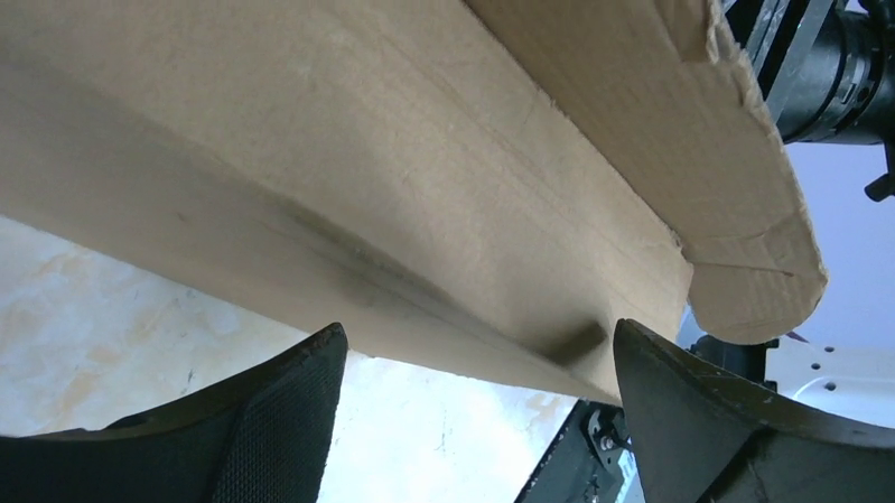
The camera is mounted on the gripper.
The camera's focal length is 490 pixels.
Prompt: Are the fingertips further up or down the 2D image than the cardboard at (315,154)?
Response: Down

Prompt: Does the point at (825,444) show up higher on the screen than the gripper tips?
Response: No

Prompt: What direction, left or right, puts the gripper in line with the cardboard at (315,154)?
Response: Left!

